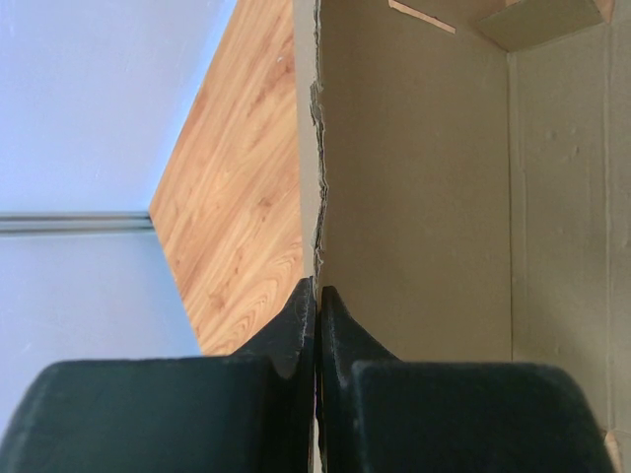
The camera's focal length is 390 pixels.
Taking depth into account, what's the distance between the spot at pixel x=485, y=185 and the paper box near x=424, y=198? -> 2.3 in
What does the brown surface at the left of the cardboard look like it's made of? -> Light brown wood with visible grain
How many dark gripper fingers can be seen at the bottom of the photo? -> There are two dark gripper fingers.
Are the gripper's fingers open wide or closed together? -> The gripper is closed, with its fingers together around the thin cardboard edge.
How distant is the spot at pixel x=182, y=106 from the spot at pixel x=362, y=110? -> 20.2 in
What distance separates the paper box near x=424, y=198 from the camera? -> 8.4 in
